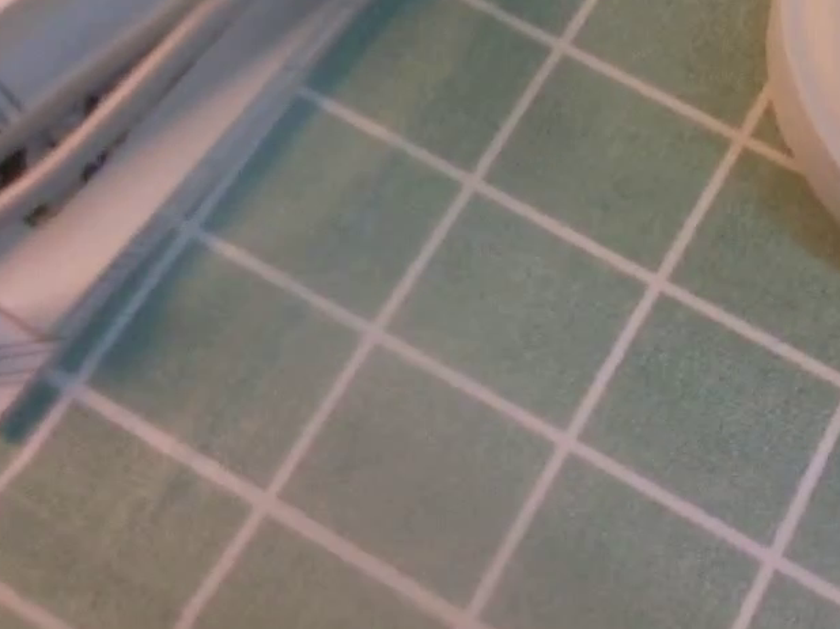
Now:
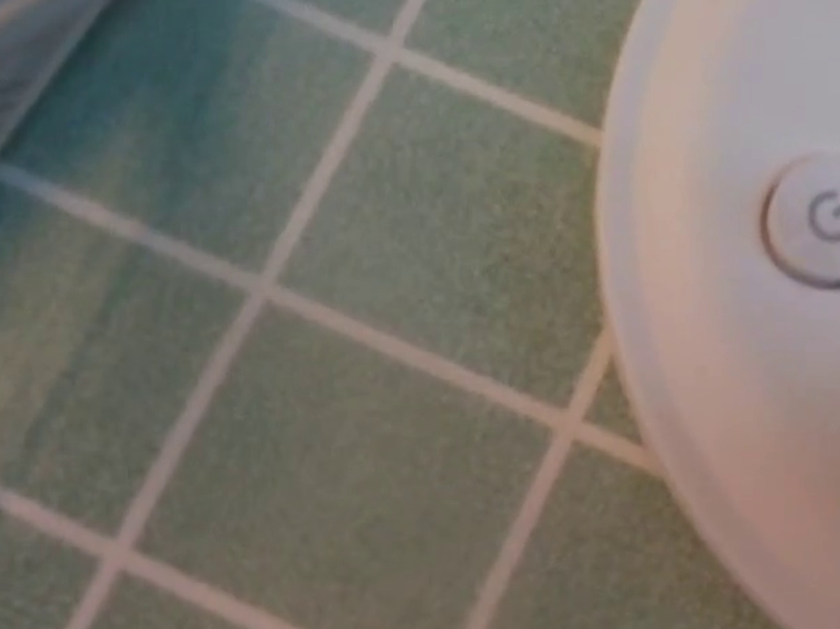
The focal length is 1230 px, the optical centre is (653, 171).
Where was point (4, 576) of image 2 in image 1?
[405, 188]
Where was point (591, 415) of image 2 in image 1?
[755, 134]
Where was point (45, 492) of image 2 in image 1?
[431, 145]
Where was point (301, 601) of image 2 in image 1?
[578, 218]
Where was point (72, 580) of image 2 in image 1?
[446, 194]
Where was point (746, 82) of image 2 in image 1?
out of view
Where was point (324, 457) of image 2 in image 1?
[595, 141]
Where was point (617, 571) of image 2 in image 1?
[766, 220]
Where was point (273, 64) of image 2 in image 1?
out of view
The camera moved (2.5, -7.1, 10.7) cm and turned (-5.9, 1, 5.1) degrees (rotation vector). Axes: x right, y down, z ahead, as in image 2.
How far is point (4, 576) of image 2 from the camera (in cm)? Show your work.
Same point in image 1: (405, 188)
Lens distortion: small
Without the rotation = (405, 188) rotated by (5.9, -1, -5.1) degrees = (379, 84)
Shift in y = 84 − 576 = -492 px
Pixels from centre = 84 − 171 = -87 px
Depth = (focal length × move down − pixels from centre × move ahead) ÷ shift = (1230 × (-7.1) − (-87) × 10.7) ÷ (-492) = (-8733 − (-930.9)) ÷ (-492) = -7802.1 ÷ (-492) = 15.9 cm
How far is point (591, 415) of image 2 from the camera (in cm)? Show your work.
Same point in image 1: (755, 134)
Lens distortion: small
Without the rotation = (755, 134) rotated by (5.9, -1, -5.1) degrees = (725, -1)
Shift in y = -1 − 415 = -416 px
Pixels from centre = -1 − 171 = -172 px
Depth = (focal length × move down − pixels from centre × move ahead) ÷ shift = (1230 × (-7.1) − (-172) × 10.7) ÷ (-416) = (-8733 − (-1840.4)) ÷ (-416) = -6892.6 ÷ (-416) = 16.6 cm
